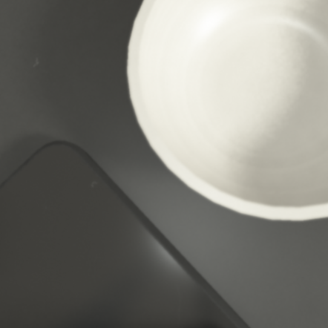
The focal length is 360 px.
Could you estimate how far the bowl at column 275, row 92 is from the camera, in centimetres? 11.4cm
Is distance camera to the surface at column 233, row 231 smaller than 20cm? yes
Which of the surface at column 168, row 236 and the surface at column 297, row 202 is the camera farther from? the surface at column 168, row 236
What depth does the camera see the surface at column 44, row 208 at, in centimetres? 11.1cm
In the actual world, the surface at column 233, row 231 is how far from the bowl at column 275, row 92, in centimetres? 4.5cm
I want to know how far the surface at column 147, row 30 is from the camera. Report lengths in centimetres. 10.0cm
